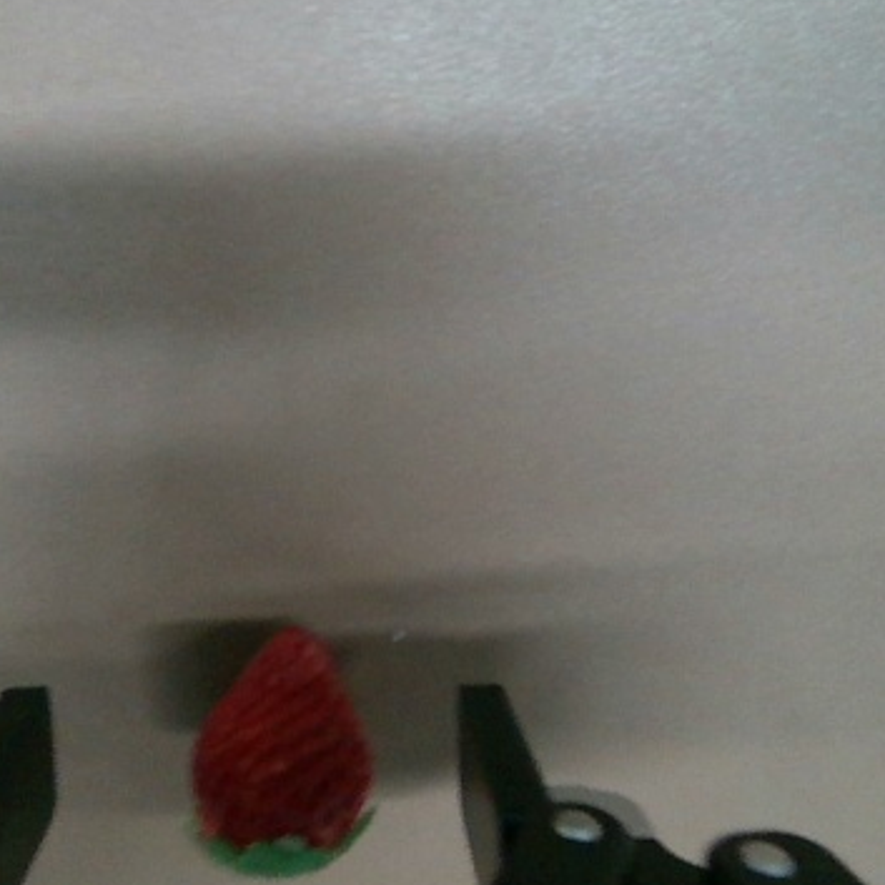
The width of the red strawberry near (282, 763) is 2.8 centimetres.
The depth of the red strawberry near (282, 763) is 14.8 centimetres.
